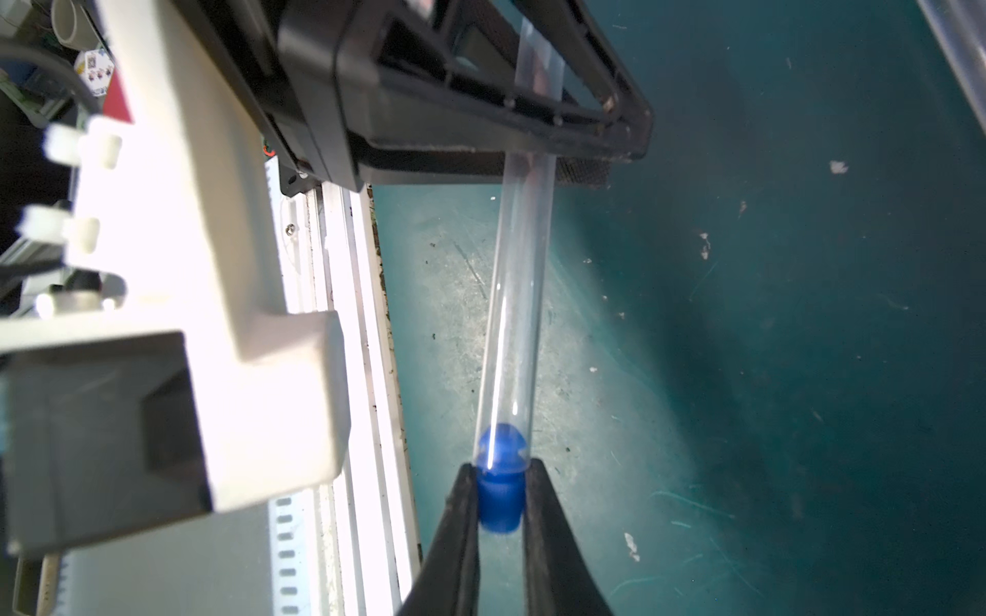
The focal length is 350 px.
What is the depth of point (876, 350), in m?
0.14
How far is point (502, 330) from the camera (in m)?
0.10
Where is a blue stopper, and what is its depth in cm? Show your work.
Location: (501, 476)
Endpoints: (477, 477), (524, 478)
Apparent span = √((524 − 477)² + (478 − 477)²) = 47 px
True span ≈ 1.2 cm
Distance from the camera = focal length × true span ÷ apparent span = 350 × 1.2 ÷ 47 = 8.9 cm
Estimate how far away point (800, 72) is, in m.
0.17
